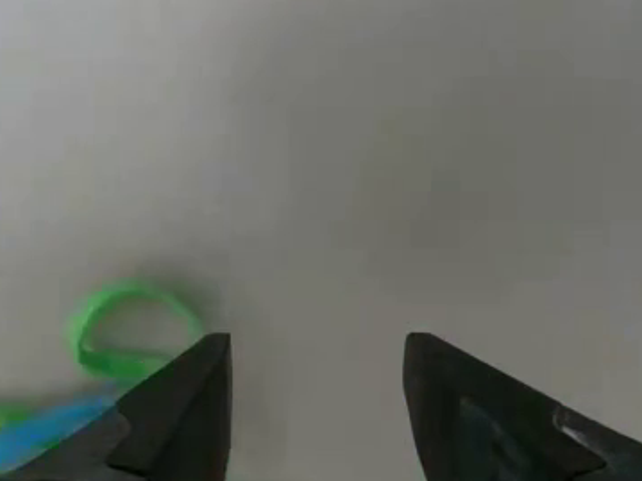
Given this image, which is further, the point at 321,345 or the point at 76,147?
the point at 321,345

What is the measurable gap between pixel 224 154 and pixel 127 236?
26 mm

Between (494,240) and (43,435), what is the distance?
0.11 m

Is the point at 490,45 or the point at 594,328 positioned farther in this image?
the point at 594,328

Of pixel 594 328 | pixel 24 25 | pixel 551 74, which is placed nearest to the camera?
pixel 24 25

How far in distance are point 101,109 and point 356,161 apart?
1.98 inches

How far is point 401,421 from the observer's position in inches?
5.51

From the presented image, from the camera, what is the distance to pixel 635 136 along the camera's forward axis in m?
0.13

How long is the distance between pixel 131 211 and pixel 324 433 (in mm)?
69

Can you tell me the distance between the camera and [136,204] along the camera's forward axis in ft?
0.37

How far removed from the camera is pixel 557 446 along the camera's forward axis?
6.6cm

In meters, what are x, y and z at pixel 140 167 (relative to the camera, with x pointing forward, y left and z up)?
(0.110, 0.035, 0.014)

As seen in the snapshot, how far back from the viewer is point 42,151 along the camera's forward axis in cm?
10.6

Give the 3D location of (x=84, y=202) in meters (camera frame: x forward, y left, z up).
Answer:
(0.110, 0.047, 0.007)

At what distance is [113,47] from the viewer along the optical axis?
10.2cm

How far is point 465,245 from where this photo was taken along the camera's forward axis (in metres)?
0.13

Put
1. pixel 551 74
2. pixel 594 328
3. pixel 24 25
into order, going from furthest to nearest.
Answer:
1. pixel 594 328
2. pixel 551 74
3. pixel 24 25

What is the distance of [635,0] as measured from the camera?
11.7 cm

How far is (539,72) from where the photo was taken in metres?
0.12

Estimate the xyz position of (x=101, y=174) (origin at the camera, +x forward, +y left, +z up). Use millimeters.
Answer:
(109, 43, 13)

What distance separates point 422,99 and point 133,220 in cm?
6.2

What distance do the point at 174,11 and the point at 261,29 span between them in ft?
0.05
